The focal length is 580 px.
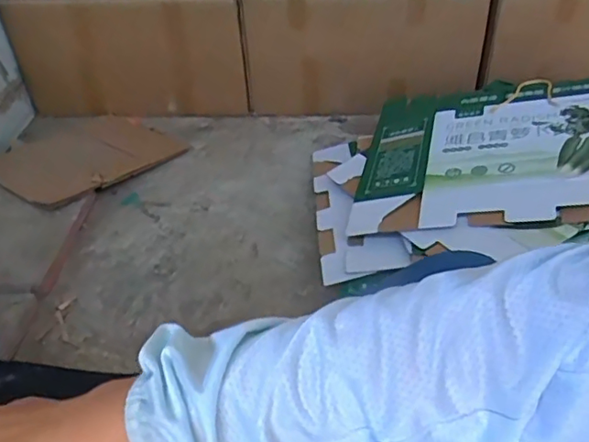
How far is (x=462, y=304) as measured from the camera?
0.256 meters

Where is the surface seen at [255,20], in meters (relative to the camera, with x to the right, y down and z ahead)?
(-0.094, -0.480, 1.383)

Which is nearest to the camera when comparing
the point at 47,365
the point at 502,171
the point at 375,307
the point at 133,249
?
the point at 375,307

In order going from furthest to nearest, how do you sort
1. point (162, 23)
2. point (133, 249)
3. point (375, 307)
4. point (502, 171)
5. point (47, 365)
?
point (162, 23) → point (133, 249) → point (502, 171) → point (47, 365) → point (375, 307)

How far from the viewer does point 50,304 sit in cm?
104.7

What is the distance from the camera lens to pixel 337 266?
98.8 centimetres

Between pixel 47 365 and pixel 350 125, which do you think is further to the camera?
pixel 350 125

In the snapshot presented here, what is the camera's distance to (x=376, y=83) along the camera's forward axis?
1538 mm

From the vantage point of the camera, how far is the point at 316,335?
0.284 meters

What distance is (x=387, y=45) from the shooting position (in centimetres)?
141.7

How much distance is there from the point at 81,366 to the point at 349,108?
1.007 m

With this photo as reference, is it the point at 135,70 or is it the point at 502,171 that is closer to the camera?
the point at 502,171

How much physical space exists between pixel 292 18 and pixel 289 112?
0.959 feet

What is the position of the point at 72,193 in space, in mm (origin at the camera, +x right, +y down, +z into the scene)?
(-463, -57, 1217)

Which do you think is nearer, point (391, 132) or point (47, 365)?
point (47, 365)

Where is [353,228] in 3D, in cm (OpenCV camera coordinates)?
(10.5, 1.4, 102.9)

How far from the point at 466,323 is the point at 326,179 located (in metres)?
0.946

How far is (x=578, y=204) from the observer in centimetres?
87.6

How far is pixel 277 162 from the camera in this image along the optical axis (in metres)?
1.368

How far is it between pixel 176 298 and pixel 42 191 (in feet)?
1.342

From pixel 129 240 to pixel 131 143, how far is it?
1.090 feet

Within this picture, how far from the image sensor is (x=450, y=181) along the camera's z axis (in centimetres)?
101.0

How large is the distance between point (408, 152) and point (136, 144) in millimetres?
672
